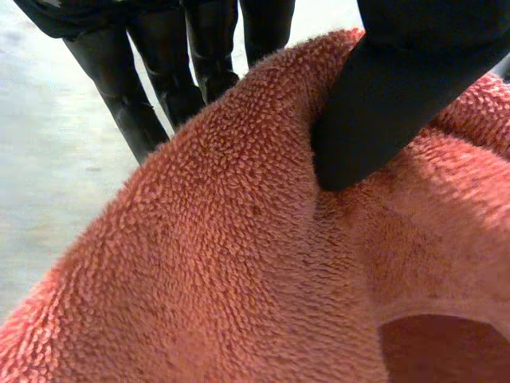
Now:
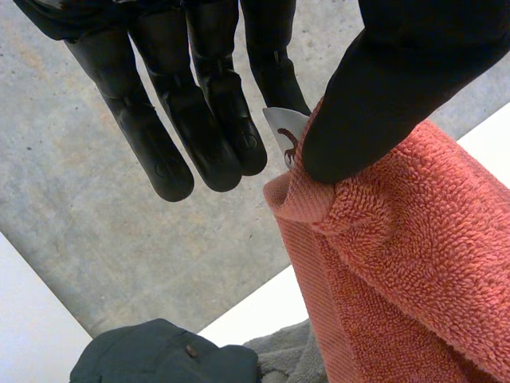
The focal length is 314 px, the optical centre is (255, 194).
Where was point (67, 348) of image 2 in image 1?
out of view
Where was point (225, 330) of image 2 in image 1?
out of view
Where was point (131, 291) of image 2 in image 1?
out of view
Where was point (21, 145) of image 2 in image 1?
out of view
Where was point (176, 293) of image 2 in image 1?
out of view
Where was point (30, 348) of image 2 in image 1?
out of view
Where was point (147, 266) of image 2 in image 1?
out of view
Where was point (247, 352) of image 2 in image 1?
out of view
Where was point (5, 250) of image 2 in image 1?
out of view
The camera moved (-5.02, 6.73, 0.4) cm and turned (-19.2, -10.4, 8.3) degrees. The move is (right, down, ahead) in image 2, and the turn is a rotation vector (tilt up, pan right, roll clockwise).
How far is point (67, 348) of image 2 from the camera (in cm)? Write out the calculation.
Match in image 1: out of view, so can't triangulate
Depth ≈ 52.0 cm
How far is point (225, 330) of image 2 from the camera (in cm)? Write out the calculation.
Match in image 1: out of view, so can't triangulate
Depth ≈ 57.7 cm
